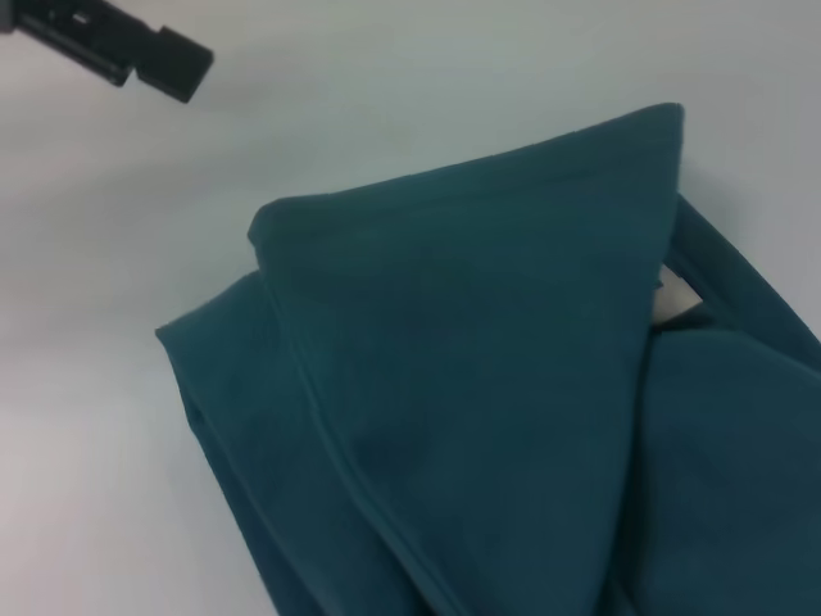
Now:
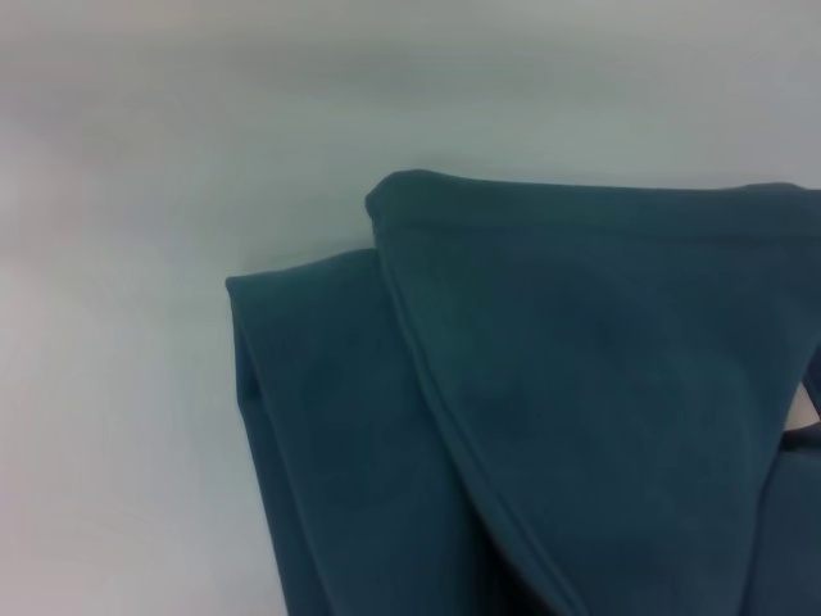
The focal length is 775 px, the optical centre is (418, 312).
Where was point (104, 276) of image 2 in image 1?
[70, 357]
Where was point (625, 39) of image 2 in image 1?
[474, 44]
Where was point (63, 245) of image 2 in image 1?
[34, 344]
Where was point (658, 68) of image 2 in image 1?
[510, 58]
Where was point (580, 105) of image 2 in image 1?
[445, 109]
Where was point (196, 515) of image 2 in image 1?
[182, 518]
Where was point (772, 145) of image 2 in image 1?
[628, 87]
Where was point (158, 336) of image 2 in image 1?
[123, 390]
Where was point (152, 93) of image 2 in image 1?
[82, 209]
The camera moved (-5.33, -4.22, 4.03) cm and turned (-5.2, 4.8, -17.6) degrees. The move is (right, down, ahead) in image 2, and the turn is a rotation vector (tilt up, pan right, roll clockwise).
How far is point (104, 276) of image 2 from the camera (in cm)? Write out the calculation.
Same point in image 1: (70, 357)
Lens distortion: small
Corrected for the turn = (70, 357) rotated by (5.2, -4.8, 17.6) degrees = (1, 165)
Disparity in y = 165 - 276 = -111 px
Pixels from centre = 165 - 312 = -147 px
Depth = (focal length * move down - pixels from centre * move ahead) / disparity = (775 * (-4.22) - (-147) * 4.03) / (-111) = (-3270.5 - (-592.41)) / (-111) = -2678.09 / (-111) = 24.1 cm
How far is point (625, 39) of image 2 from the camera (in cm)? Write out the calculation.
Same point in image 1: (474, 44)
Lens distortion: small
Corrected for the turn = (474, 44) rotated by (5.2, -4.8, 17.6) degrees = (502, -13)
Disparity in x = 502 - 625 = -123 px
Pixels from centre = 502 - 418 = 84 px
Depth = (focal length * move right - pixels from centre * move ahead) / disparity = (775 * (-5.33) - 84 * 4.03) / (-123) = (-4130.75 - 338.52) / (-123) = -4469.27 / (-123) = 36.3 cm
